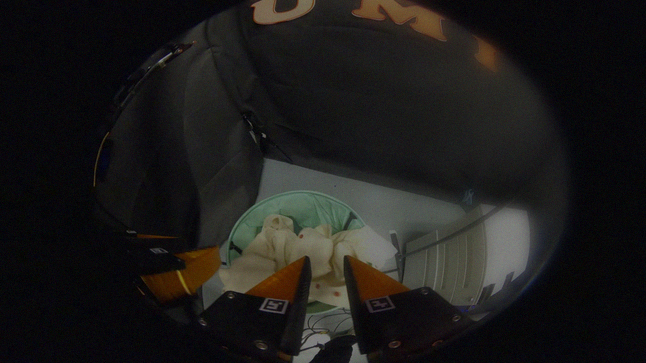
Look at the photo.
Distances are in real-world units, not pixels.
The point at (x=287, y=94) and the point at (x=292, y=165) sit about 53.5 cm from each other.
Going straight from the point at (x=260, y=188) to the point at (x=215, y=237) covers 44.4 cm.
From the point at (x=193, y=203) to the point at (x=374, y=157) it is 96.3 cm.
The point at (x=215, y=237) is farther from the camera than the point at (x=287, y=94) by 9.9 cm.
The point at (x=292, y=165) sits 102.9 cm from the camera.
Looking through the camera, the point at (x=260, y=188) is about 94.5 cm away.
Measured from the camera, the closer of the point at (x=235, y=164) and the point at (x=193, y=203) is the point at (x=193, y=203).
